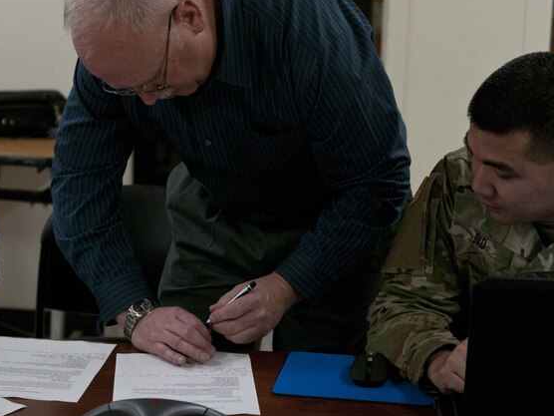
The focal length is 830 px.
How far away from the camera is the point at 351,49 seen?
1.52 metres

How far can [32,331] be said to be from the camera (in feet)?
11.0

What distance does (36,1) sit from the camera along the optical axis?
3.16 meters

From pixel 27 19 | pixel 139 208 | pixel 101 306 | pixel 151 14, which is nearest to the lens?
pixel 151 14

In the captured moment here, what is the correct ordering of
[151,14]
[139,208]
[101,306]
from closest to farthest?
[151,14] < [101,306] < [139,208]

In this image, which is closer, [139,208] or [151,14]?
[151,14]

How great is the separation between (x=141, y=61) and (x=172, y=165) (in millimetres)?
2888

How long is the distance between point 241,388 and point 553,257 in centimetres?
56

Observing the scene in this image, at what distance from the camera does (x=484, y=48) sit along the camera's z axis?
3.18 m

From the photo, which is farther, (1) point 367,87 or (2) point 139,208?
(2) point 139,208

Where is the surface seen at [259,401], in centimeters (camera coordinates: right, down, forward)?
(-3, 29, 125)

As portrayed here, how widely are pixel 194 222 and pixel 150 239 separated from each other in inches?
7.1

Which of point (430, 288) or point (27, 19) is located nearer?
point (430, 288)

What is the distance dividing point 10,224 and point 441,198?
2.26 metres

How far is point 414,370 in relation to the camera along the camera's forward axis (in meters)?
1.29

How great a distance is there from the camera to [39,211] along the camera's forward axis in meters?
3.29

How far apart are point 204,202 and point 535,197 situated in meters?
0.73

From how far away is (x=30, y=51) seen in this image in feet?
10.5

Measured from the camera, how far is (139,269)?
1679 millimetres

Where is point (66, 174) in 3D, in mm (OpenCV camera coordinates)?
(-428, -69, 1701)

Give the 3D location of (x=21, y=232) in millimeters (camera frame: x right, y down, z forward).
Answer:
(-1007, 98, 3305)

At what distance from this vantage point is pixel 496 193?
1.34m

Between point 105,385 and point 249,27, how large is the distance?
2.17ft
